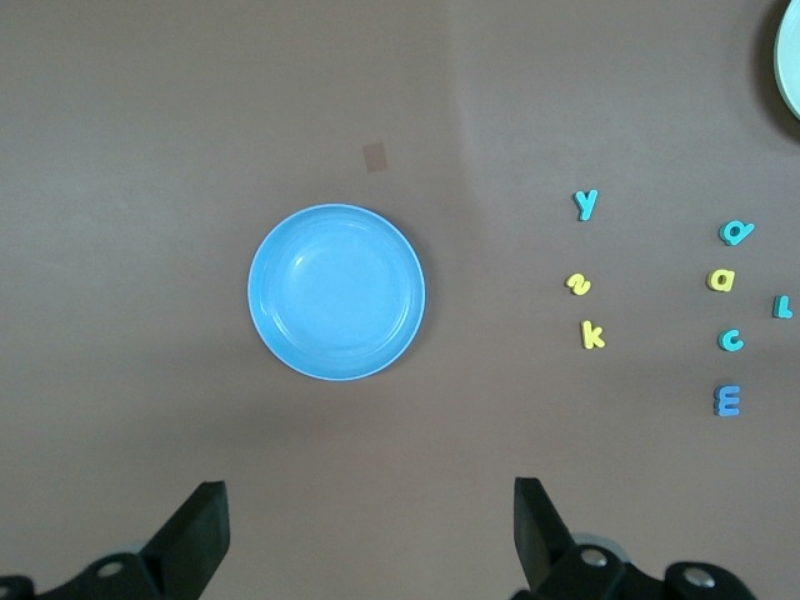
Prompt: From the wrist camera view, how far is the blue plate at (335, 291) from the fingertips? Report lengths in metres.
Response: Around 0.407 m to the blue plate at (335, 291).

